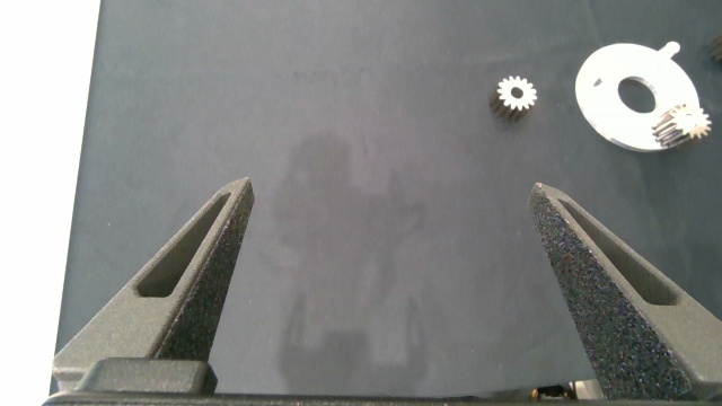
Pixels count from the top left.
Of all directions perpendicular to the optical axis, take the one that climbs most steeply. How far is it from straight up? 74°.
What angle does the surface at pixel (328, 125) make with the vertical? 90°.
